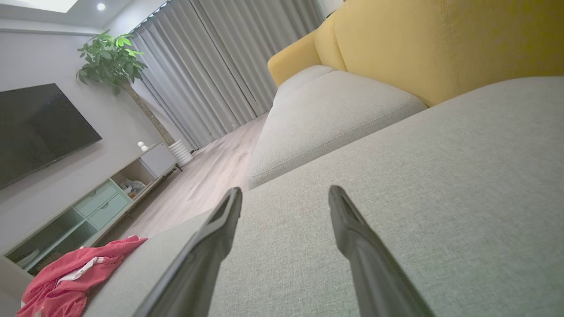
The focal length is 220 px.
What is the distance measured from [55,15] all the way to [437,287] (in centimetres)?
412.0

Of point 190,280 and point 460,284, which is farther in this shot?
point 460,284

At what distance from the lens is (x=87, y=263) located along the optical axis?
0.466 meters

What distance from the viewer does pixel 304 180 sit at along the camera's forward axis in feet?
1.263

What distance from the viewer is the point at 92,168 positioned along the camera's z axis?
2.320m

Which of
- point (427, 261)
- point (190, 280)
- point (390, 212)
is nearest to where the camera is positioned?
point (190, 280)

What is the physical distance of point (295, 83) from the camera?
1779mm

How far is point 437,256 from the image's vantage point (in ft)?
0.584

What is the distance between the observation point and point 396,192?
0.254 meters

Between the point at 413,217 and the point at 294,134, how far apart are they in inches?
20.52

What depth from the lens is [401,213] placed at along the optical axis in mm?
227

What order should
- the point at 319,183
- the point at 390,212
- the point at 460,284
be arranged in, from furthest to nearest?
the point at 319,183 → the point at 390,212 → the point at 460,284

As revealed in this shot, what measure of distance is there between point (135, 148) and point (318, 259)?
3.406 metres

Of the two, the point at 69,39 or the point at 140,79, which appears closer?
the point at 69,39

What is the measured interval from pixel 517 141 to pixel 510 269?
16.8 centimetres

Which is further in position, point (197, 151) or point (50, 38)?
point (197, 151)

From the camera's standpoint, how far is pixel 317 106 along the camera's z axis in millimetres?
822

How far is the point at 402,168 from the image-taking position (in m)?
0.282

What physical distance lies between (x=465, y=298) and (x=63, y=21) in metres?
4.287

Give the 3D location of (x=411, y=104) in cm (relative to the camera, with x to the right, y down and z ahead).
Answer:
(34.1, -19.0, 56.9)

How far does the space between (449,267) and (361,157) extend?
21.6 centimetres

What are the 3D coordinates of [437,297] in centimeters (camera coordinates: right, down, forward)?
(11.6, 9.1, 15.7)

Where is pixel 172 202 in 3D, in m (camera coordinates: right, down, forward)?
(-1.063, 0.259, 2.083)
